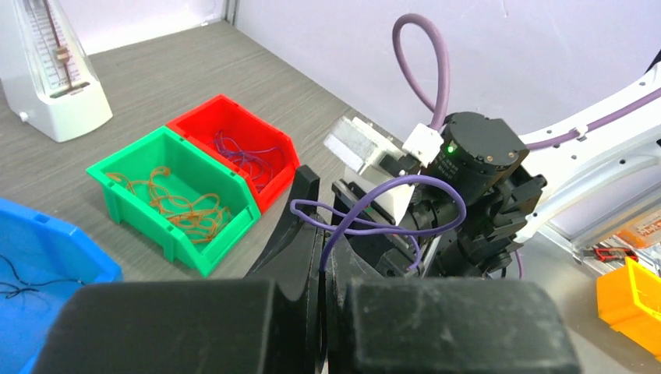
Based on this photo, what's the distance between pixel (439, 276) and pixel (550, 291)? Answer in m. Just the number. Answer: 0.259
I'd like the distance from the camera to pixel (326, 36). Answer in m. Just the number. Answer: 0.791
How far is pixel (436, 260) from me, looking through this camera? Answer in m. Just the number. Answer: 0.567
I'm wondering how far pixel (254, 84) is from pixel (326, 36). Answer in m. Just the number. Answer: 0.213
